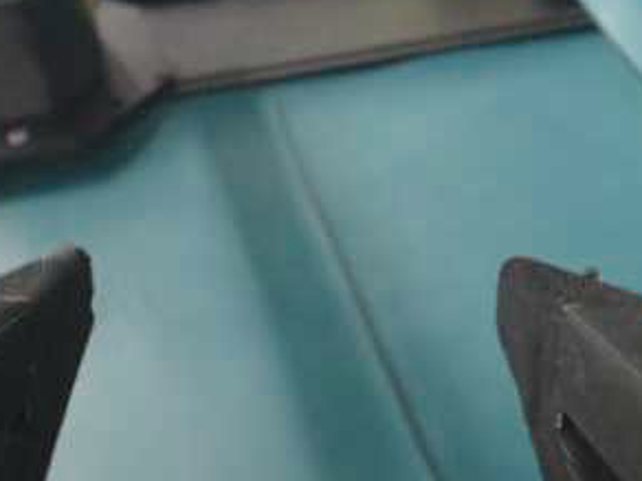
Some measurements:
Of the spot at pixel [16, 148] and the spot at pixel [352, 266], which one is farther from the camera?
spot at pixel [16, 148]
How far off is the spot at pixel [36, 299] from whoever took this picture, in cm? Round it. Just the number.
13
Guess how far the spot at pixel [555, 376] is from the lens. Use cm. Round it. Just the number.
13
